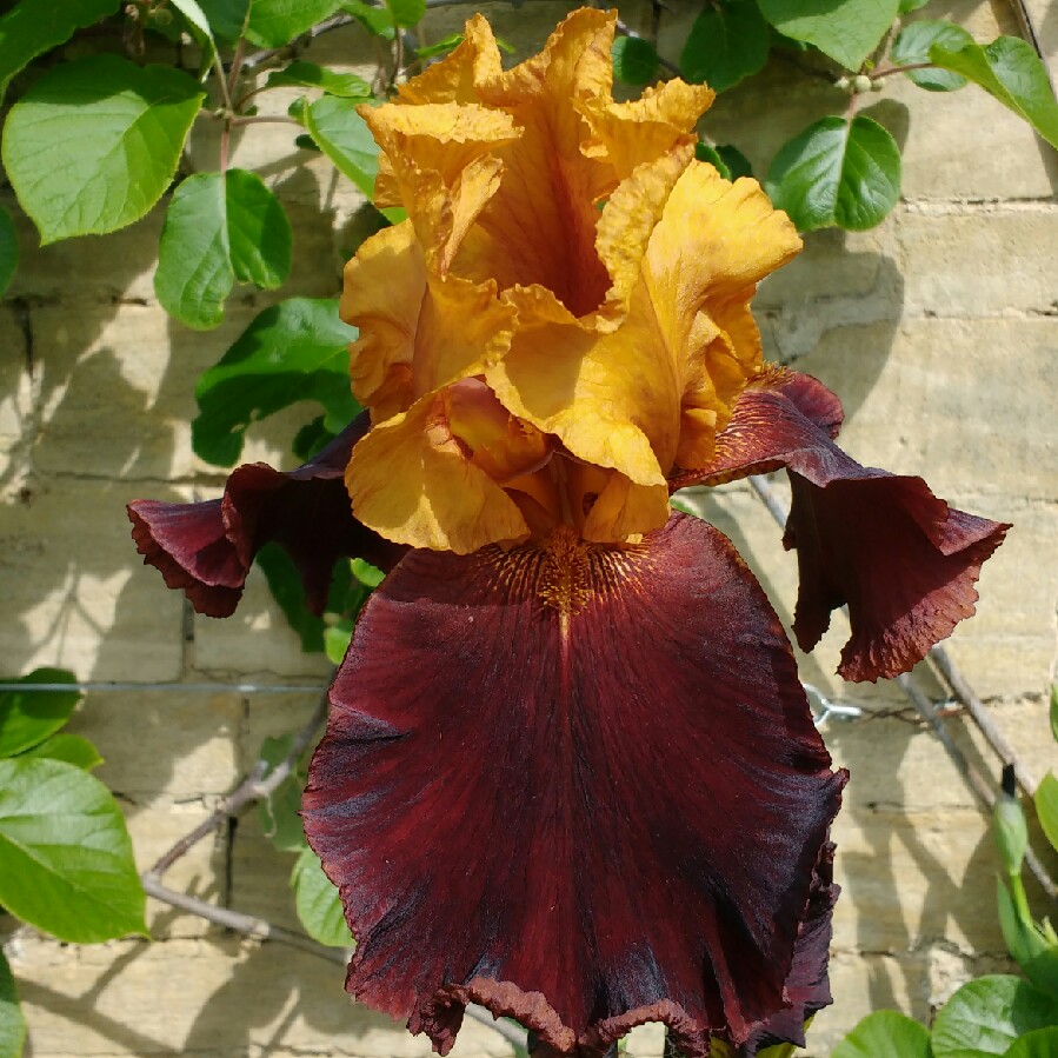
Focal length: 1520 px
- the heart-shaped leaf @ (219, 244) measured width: 3.9 centimeters.
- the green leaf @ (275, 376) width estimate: 3.4 centimeters.
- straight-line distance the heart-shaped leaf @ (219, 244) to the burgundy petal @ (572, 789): 18.7 centimeters.
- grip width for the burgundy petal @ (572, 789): 8.2 centimeters.
